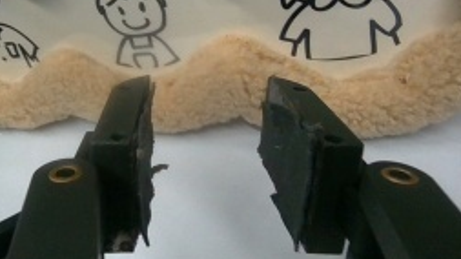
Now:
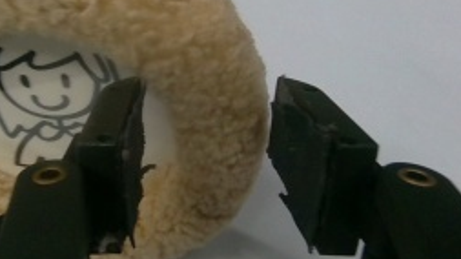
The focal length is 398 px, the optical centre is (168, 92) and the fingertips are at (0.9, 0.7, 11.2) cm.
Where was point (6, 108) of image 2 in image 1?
out of view
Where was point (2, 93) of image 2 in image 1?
out of view
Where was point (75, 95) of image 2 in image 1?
out of view
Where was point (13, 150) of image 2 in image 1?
[283, 22]
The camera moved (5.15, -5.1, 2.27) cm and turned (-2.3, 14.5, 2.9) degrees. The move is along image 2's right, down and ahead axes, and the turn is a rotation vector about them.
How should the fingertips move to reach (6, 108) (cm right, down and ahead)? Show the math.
Match in image 1: out of view, so can't triangulate
Depth ≈ 11.9 cm
Right of the camera = (x − centre x) × depth / focal length = (6 − 168) × 11.9 / 398 = -4.8 cm
Down from the camera = (y − centre y) × depth / focal length = (108 − 92) × 11.9 / 398 = 0.5 cm
From the fingertips = (right, down, depth) − fingertips = (-4.8, 0.5, 11.9) − (0.9, 0.7, 11.2) = (-5.7, -0.2, 0.7) cm
Would closing now pinch that exact spot? no
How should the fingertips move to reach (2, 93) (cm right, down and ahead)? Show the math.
Match in image 1: out of view, so can't triangulate
Depth ≈ 11.8 cm
Right of the camera = (x − centre x) × depth / focal length = (2 − 168) × 11.8 / 398 = -4.9 cm
Down from the camera = (y − centre y) × depth / focal length = (93 − 92) × 11.8 / 398 = 0.0 cm
From the fingertips = (right, down, depth) − fingertips = (-4.9, 0.0, 11.8) − (0.9, 0.7, 11.2) = (-5.8, -0.7, 0.6) cm
Would closing now pinch that exact spot? no
